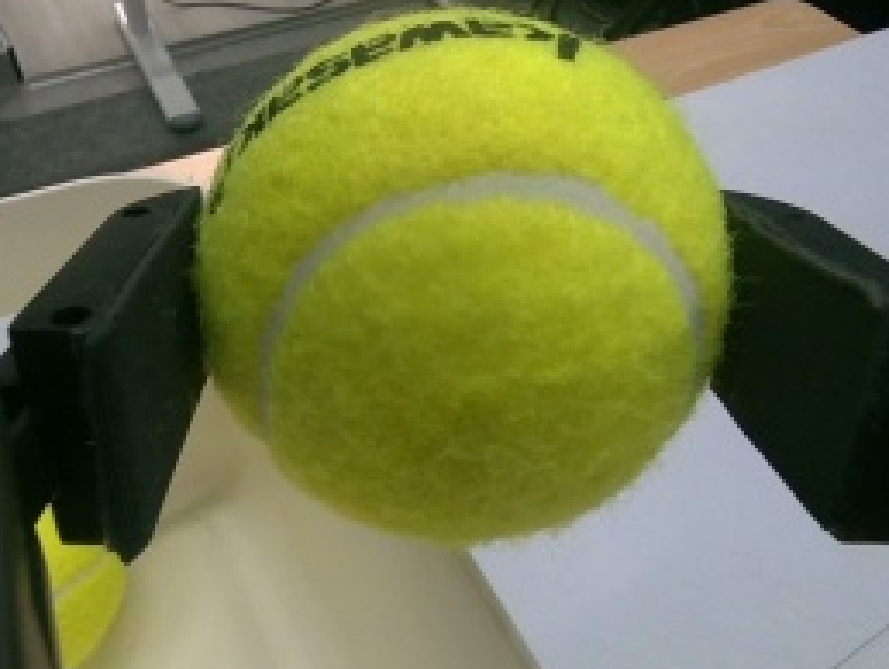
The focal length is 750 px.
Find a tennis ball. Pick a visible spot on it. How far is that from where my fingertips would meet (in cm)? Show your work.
Where the fingertips would meet: pixel (439, 274), depth ≈ 10.8 cm
Tennis ball: pixel (463, 270), depth ≈ 6.2 cm
Forward = object depth - fingertip depth = 6.2 - 10.8 = -4.6 cm
Right of the fingertips ≈ 0.0 cm
Down from the fingertips ≈ 0.2 cm
Distance = √(forward² + right² + down²) = √((-4.6)² + 0.0² + 0.2²) = 4.6 cm
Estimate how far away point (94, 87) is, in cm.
167.1
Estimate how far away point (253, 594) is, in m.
0.261
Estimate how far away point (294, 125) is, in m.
0.068
